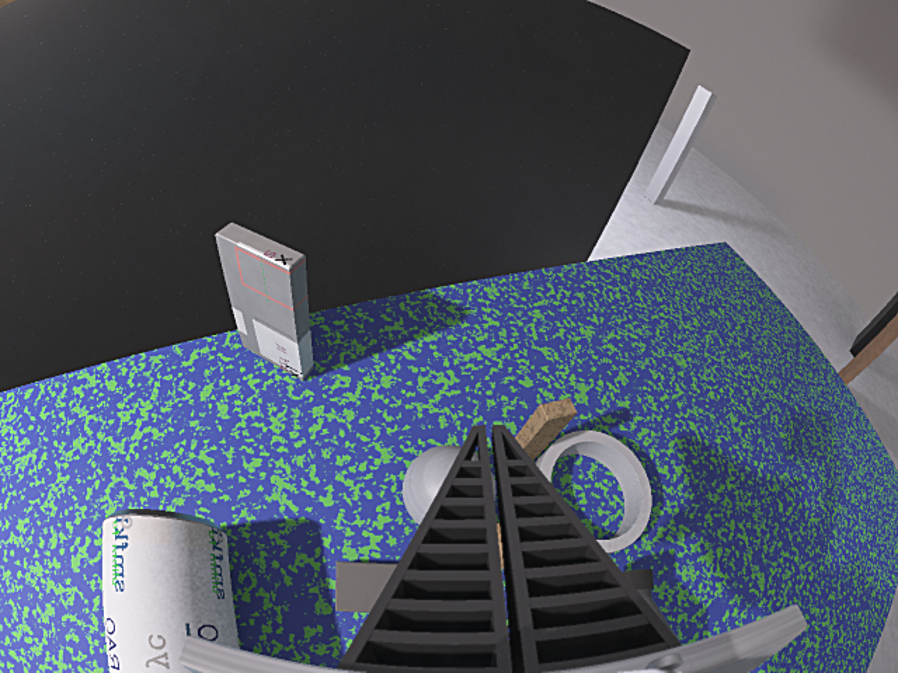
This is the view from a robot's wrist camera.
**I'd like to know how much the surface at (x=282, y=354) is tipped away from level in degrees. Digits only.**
90

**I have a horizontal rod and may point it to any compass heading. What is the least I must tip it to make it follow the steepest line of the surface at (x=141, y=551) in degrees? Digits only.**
5

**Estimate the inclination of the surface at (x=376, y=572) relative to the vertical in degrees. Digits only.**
90

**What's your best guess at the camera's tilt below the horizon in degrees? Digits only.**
49

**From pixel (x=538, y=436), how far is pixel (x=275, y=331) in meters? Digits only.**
0.187

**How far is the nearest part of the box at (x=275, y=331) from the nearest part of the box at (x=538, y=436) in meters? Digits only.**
0.157

